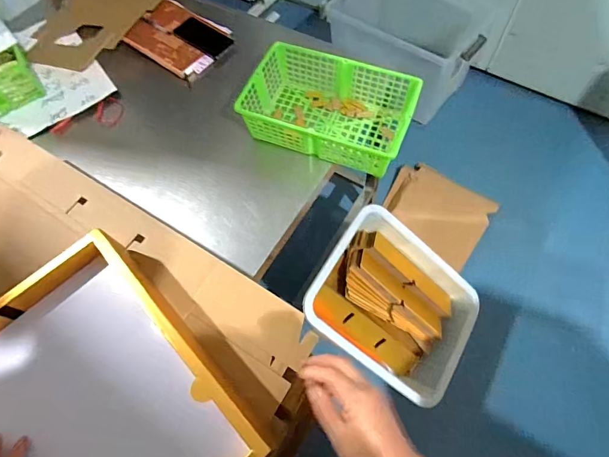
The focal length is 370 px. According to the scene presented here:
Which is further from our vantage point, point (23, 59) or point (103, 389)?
point (23, 59)

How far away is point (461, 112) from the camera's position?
1.680 meters

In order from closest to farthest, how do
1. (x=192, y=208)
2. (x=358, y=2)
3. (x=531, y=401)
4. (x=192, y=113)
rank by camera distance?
1. (x=192, y=208)
2. (x=192, y=113)
3. (x=531, y=401)
4. (x=358, y=2)

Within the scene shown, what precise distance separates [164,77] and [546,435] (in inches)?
60.31

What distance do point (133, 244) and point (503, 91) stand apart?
1.672m

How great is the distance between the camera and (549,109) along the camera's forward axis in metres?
1.547

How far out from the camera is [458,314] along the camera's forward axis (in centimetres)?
114.3

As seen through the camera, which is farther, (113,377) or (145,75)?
(145,75)

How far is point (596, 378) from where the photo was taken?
116.8 centimetres

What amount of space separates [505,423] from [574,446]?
0.187 m

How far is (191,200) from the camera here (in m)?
0.778

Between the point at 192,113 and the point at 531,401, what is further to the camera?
the point at 531,401

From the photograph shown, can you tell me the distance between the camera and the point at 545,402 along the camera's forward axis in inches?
47.10

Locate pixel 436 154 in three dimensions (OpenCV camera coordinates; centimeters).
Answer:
(60.5, -33.9, 166.4)

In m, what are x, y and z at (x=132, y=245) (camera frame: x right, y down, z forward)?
(-0.279, 0.027, 0.614)

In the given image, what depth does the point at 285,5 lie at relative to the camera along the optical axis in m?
1.951

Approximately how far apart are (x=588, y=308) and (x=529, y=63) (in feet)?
3.293

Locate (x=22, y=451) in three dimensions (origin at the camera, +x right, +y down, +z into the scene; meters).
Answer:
(-0.329, 0.260, 0.453)

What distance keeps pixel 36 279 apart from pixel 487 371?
130.0cm

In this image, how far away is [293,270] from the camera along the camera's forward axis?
131.7 centimetres

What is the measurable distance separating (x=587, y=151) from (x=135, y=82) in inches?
65.16

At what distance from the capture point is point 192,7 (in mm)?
1019

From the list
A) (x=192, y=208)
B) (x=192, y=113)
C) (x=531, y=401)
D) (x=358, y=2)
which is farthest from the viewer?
(x=358, y=2)
